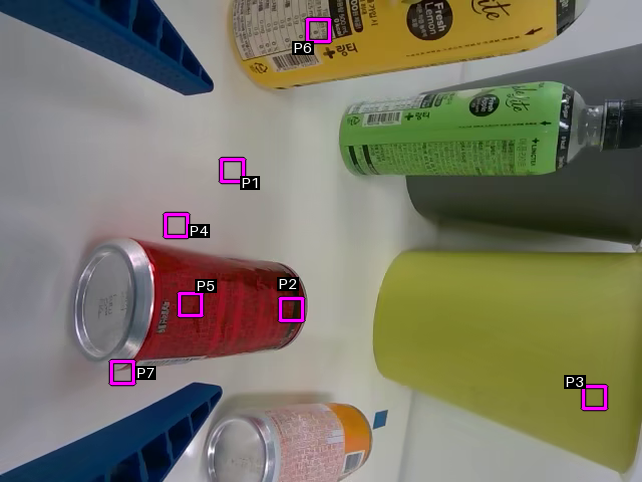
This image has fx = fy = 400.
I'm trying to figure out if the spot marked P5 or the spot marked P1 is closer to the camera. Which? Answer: In the comparison between the spot marked P5 and the spot marked P1, the closer to the camera is the spot marked P5.
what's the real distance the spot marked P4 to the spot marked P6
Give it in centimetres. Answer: The estimated distance from the spot marked P6 to the spot marked P4 is 12.2 cm.
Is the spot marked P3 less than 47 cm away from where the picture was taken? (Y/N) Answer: Y
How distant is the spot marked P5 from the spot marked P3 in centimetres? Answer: The vector from the spot marked P3 to the spot marked P5 has a length of 31.6 cm.
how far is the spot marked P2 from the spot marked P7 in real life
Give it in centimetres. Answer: As the crow flies, the spot marked P7 to the spot marked P2 is 8.7 cm.
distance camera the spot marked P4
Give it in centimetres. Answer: The spot marked P4 appears at a camera distance of 20.8 cm.
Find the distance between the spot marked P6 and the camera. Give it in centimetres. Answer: From where the picture was taken, the spot marked P6 is about 19.2 cm away.
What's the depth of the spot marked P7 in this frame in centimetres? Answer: The spot marked P7 is at a depth of 18.9 cm.
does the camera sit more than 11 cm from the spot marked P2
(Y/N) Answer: Y
